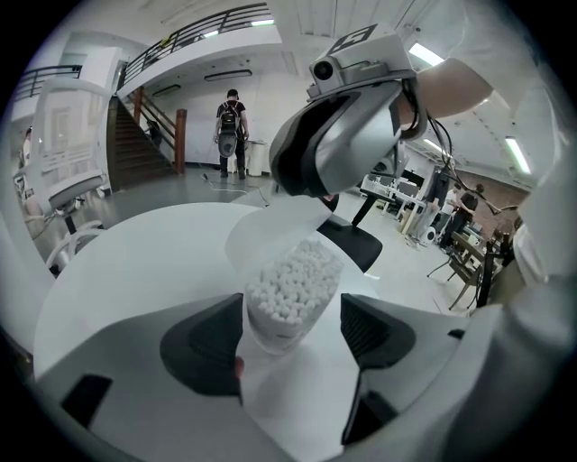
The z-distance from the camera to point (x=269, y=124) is 271.5 cm.
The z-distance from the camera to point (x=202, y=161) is 330.0 cm.
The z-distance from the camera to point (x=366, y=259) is 63.7 cm.
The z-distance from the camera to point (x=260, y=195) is 216.3 cm.
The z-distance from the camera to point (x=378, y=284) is 122.6 cm.
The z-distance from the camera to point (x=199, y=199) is 133.1 cm.
